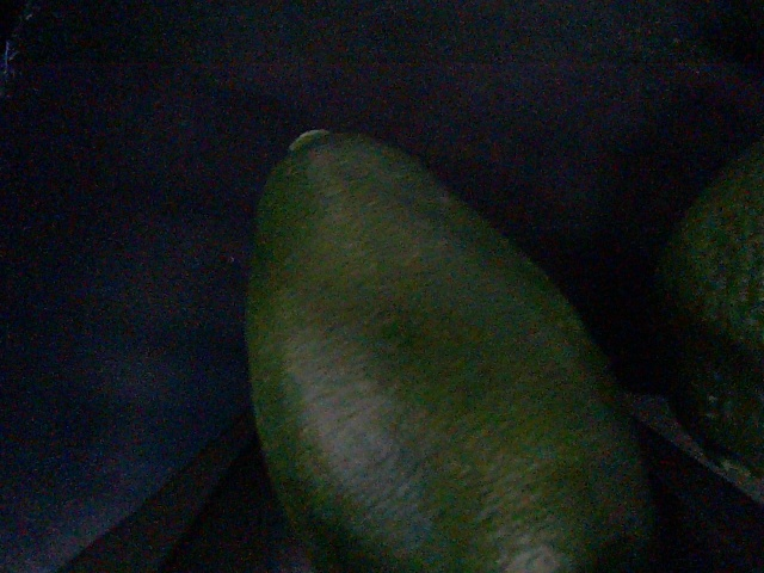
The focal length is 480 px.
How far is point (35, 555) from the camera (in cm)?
10.6
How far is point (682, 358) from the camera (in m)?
0.083
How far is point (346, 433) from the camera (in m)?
0.061
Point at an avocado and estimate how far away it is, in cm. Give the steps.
Location: (712, 262)
Edge pixels: (710, 185), (710, 455)
Size in pixels = 455 - 185 = 270 px
Physical size ≈ 4.8 cm
Distance = focal length · physical size / size in pixels = 480 · 4.8 / 270 = 8.5 cm
